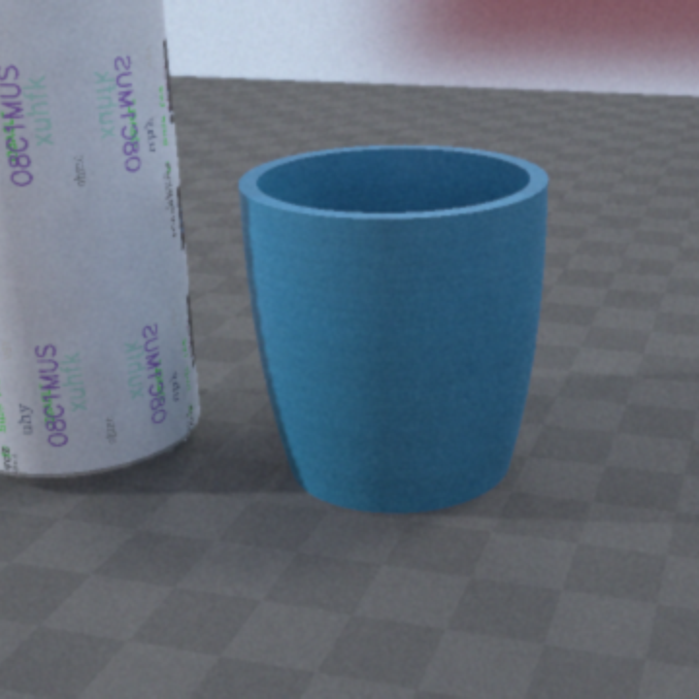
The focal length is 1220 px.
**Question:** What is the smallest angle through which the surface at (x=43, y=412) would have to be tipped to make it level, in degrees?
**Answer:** 90°

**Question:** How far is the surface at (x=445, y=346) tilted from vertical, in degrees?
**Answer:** 4°

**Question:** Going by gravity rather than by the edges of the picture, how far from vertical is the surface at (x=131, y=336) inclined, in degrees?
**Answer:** 0°

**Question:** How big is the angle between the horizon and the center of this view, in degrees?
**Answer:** 21°

